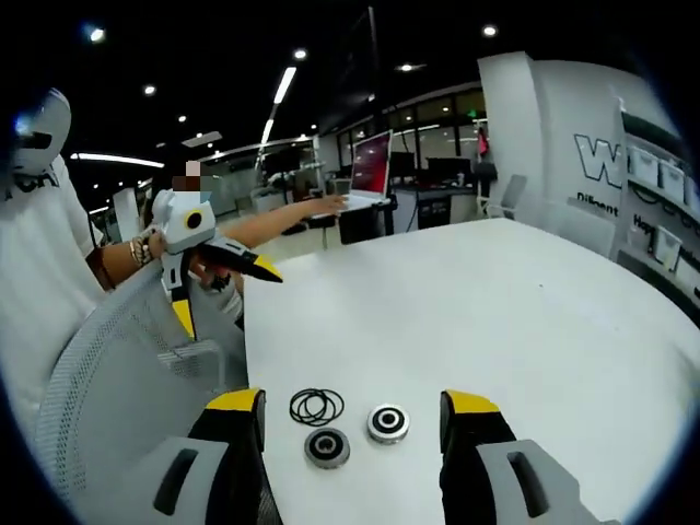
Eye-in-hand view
At what distance from the camera does the surface at (230, 184) appear? [meters]
Maybe 4.211 meters.
What's the camera's distance to the surface at (452, 149)? [meters]
That's 2.808 meters.
So how far away from us is the surface at (296, 389) in this picture? [meters]
It's roughly 0.251 meters from the lens.
Kindly provide the distance between the surface at (440, 182) and the surface at (252, 445). [meters]
Best guess: 2.729 meters.
depth of the surface at (522, 427)
[meters]
Roughly 0.160 meters.
Tell me how far into the scene the surface at (440, 182) sits, measured from the camera. [meters]
2.321 meters.
